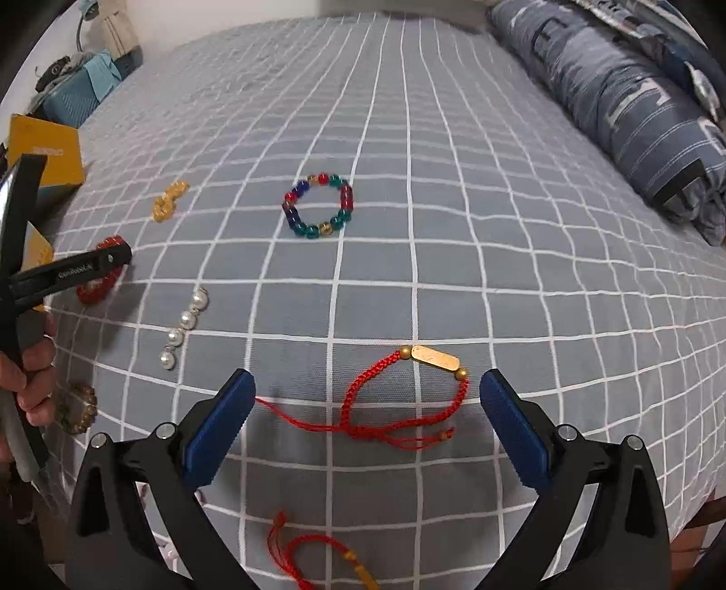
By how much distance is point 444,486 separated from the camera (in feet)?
0.405

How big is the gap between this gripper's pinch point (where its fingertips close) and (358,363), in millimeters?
25

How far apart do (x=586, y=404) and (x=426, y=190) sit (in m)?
0.211

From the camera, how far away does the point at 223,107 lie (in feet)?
1.081

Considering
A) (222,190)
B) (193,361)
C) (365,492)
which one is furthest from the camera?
(222,190)

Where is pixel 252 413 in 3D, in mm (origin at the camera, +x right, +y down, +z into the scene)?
(-66, 65, 136)

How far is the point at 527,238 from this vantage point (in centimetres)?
20.1

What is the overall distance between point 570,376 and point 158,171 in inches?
18.03

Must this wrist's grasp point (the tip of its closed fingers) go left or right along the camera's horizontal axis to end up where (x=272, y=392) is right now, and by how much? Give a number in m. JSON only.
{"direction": "left", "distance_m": 0.056}

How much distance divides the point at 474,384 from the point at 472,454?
4.2 cm

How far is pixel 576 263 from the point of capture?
0.630 feet

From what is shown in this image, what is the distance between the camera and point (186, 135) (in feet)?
0.942

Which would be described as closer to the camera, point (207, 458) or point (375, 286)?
point (207, 458)

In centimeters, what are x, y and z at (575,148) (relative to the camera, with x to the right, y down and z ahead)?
(33.6, -24.2, 31.9)

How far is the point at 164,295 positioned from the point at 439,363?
193mm

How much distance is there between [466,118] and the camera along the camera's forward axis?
0.314 metres

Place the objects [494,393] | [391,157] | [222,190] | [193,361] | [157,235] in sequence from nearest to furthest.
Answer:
[494,393], [193,361], [157,235], [222,190], [391,157]

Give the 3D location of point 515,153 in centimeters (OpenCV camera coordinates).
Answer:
(17.4, -17.1, 27.3)

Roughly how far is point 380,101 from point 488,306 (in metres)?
0.331

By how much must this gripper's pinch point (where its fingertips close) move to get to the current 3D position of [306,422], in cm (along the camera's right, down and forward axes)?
(-3.6, 3.2, 0.8)

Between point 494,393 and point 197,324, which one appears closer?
point 494,393

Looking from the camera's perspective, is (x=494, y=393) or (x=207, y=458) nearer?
(x=207, y=458)

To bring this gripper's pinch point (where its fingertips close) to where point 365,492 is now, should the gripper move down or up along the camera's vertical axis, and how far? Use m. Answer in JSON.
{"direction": "down", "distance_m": 0.067}

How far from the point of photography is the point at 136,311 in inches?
6.18

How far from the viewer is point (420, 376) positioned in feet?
0.499

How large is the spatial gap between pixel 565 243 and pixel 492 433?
174 mm

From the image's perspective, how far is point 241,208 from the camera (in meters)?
0.206
